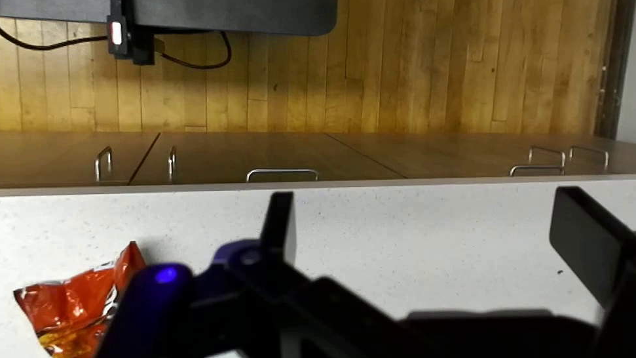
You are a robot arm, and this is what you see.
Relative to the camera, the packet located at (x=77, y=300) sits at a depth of 521 mm.
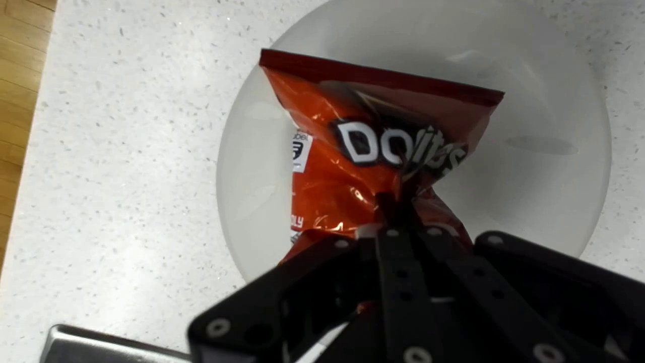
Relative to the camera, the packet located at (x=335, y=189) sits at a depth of 158 mm.
